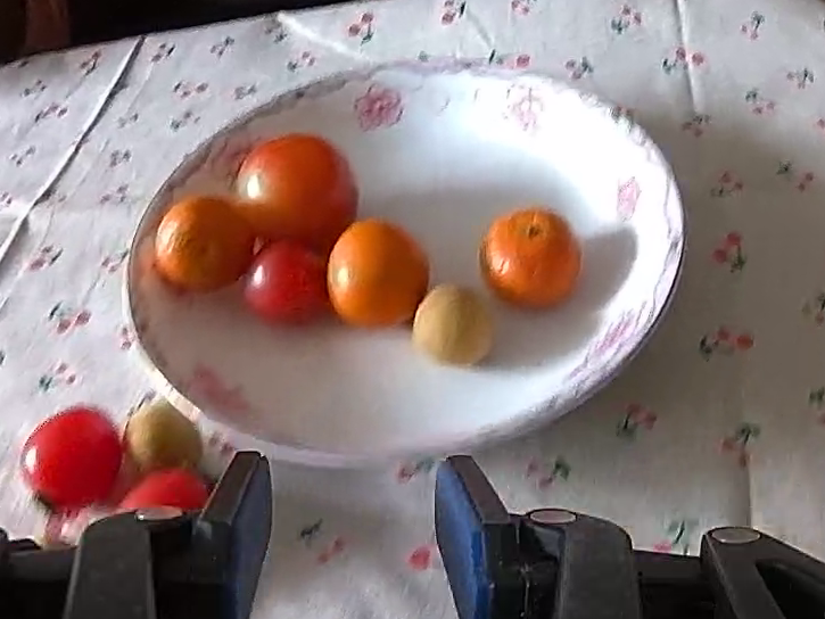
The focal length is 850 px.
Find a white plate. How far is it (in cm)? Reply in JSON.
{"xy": [661, 217], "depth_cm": 25.2}
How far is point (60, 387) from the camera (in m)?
0.29
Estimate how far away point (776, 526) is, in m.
0.20
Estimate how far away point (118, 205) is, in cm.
35.1
